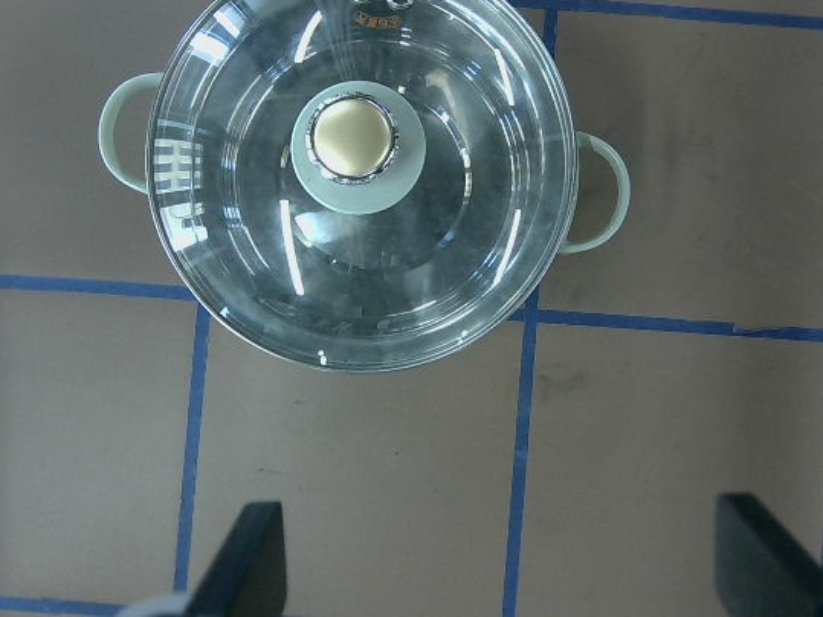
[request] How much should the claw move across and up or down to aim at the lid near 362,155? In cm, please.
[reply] left: 5.0cm / up: 8.7cm
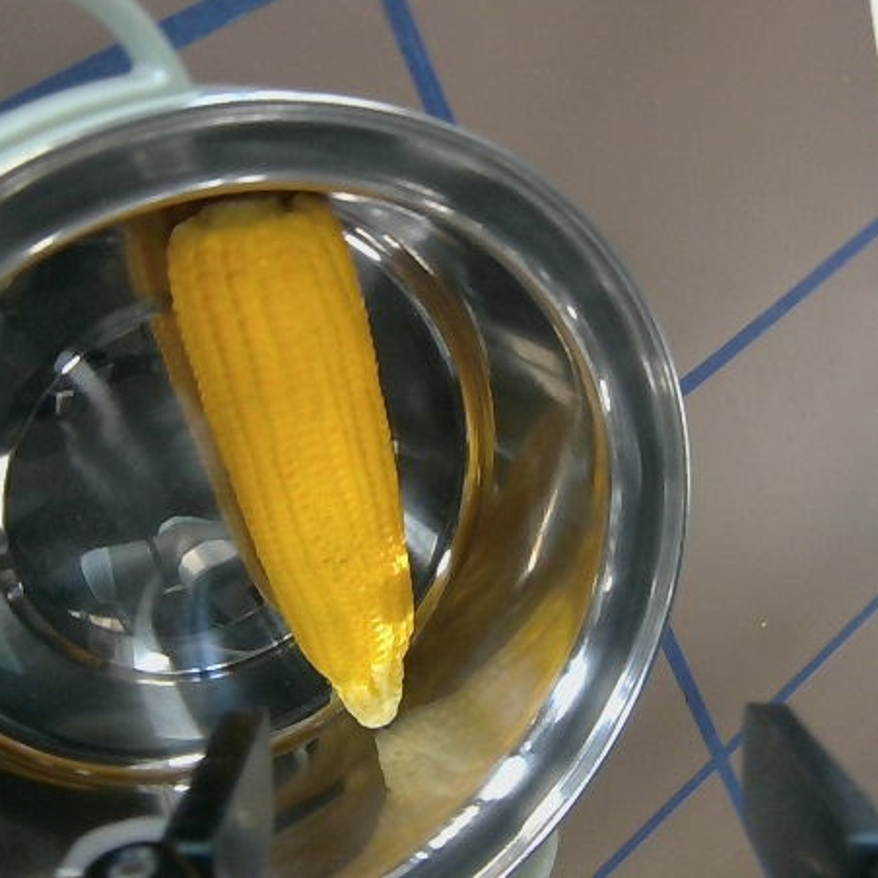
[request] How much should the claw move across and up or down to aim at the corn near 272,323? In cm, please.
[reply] left: 5.3cm / up: 7.3cm
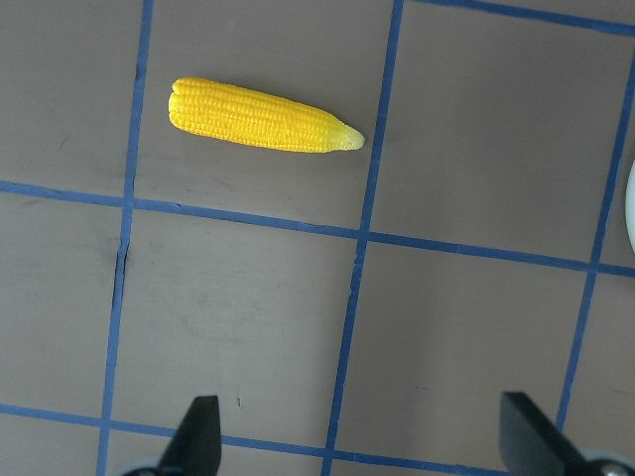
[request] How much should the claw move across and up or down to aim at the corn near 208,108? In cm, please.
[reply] left: 11.3cm / up: 14.8cm
